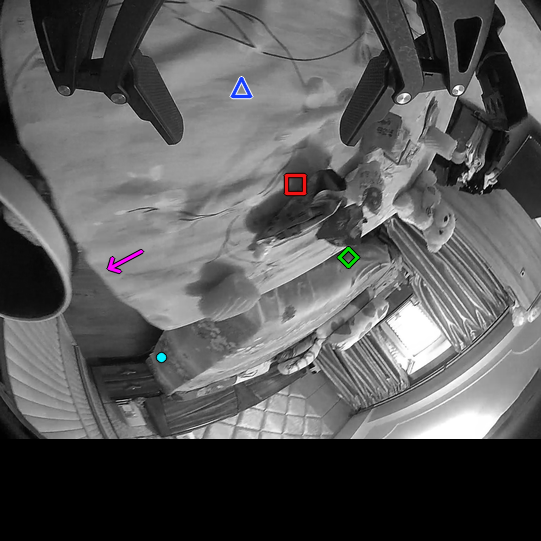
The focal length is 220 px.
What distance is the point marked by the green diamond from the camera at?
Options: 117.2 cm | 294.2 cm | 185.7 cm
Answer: 117.2 cm
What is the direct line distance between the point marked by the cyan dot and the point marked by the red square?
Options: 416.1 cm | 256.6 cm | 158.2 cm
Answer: 158.2 cm
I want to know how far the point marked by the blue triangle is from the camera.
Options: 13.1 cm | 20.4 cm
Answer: 13.1 cm
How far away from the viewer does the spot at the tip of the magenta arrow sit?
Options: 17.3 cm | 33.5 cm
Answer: 17.3 cm
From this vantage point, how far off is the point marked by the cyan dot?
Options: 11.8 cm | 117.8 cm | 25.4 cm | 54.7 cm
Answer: 117.8 cm
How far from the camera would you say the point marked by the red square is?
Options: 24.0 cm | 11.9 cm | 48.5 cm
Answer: 24.0 cm
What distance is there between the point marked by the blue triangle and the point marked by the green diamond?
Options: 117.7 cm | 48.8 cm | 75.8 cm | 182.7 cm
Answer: 117.7 cm
